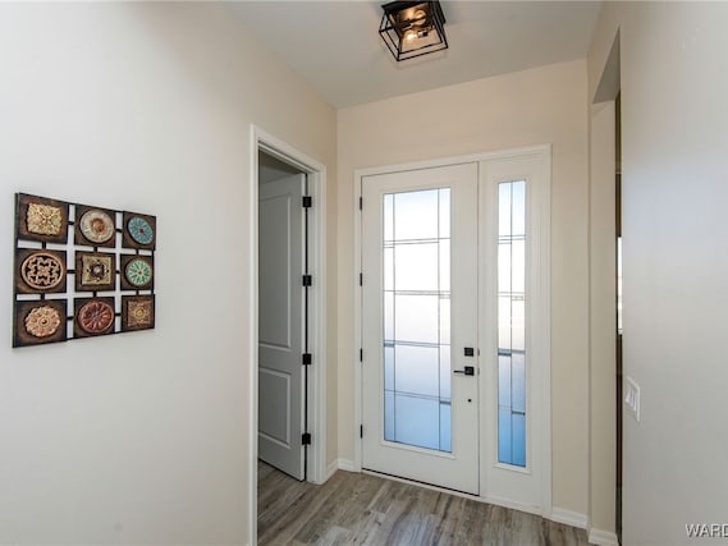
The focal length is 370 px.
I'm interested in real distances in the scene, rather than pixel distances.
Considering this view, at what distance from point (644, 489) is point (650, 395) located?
344mm

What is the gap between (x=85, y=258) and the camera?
1232mm

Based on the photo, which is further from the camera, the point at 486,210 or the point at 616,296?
the point at 486,210

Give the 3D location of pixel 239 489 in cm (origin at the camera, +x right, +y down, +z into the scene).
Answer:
(-66, 115, 194)

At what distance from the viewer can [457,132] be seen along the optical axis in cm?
266

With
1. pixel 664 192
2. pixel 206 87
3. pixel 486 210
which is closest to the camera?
pixel 664 192

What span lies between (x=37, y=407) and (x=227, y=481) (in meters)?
1.04

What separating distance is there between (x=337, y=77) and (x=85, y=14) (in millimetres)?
1582

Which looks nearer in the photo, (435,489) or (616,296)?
(616,296)

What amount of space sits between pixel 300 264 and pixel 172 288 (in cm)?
125

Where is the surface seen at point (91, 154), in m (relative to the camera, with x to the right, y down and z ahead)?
(-0.96, -0.42, 1.26)

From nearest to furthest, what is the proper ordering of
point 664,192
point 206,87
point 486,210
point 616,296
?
point 664,192 < point 206,87 < point 616,296 < point 486,210

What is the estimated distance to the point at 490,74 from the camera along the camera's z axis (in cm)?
253

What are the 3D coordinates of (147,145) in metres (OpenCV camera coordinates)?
(-0.88, -0.52, 1.47)

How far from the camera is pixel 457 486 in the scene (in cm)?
261

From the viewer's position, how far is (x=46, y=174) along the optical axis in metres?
1.14

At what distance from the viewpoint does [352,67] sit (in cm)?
243

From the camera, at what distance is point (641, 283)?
1.30 meters

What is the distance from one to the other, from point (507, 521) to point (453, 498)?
36 centimetres

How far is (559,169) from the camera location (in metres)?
2.40

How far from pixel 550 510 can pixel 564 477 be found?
0.76ft

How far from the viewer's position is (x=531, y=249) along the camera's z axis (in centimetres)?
244

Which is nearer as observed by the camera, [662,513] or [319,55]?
[662,513]
